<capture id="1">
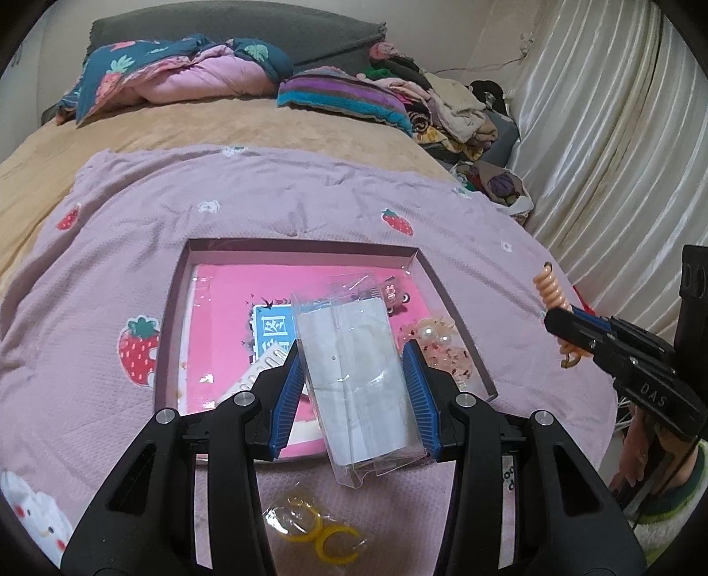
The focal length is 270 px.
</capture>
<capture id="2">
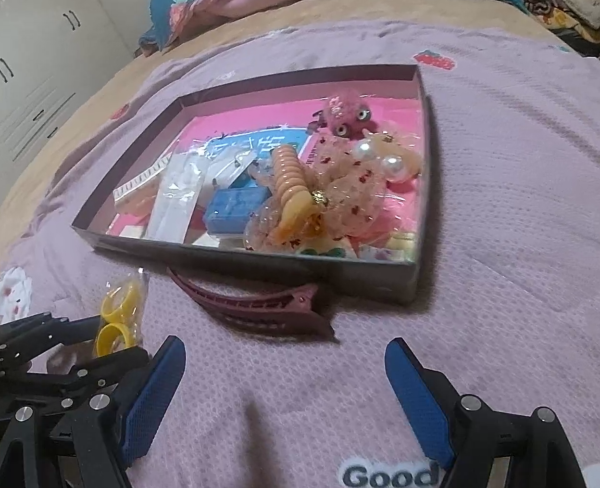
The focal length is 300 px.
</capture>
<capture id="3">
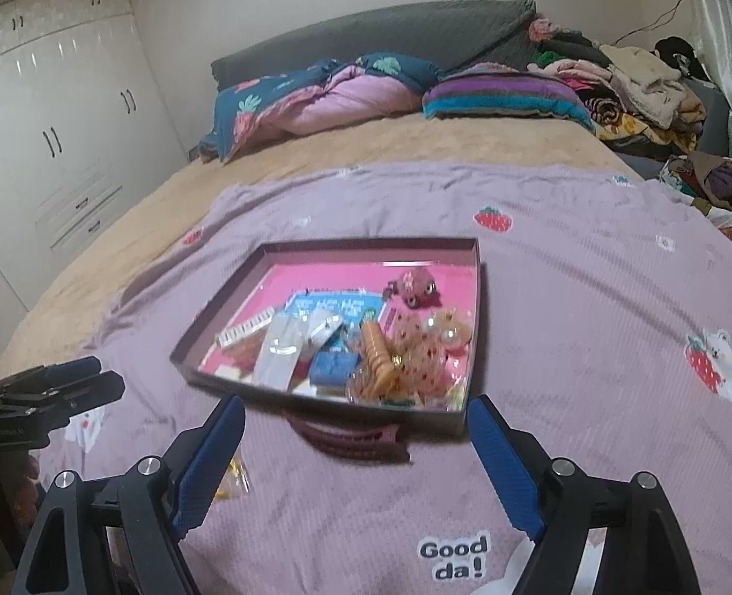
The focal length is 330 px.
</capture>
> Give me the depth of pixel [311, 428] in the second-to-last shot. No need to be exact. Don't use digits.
twelve centimetres
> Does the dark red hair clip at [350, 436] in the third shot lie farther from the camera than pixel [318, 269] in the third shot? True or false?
false
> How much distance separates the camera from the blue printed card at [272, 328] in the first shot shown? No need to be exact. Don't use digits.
twenty-six centimetres
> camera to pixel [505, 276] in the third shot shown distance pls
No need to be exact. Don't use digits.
thirty-five centimetres
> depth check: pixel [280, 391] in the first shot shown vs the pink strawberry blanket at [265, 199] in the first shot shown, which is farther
the pink strawberry blanket at [265, 199] in the first shot shown
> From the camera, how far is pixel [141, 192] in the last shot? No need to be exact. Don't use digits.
two hundred nine centimetres
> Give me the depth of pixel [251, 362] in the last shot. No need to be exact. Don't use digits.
thirty-three centimetres
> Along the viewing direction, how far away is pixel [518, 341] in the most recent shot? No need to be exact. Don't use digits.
twenty-eight centimetres
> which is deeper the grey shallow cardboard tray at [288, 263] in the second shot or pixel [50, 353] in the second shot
pixel [50, 353] in the second shot
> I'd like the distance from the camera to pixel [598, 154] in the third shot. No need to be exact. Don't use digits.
sixty-two centimetres
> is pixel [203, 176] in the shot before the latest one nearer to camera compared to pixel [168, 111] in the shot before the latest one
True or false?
true
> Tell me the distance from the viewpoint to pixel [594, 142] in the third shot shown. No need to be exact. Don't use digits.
seventy centimetres
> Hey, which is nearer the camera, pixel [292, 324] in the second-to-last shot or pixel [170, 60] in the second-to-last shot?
pixel [292, 324] in the second-to-last shot
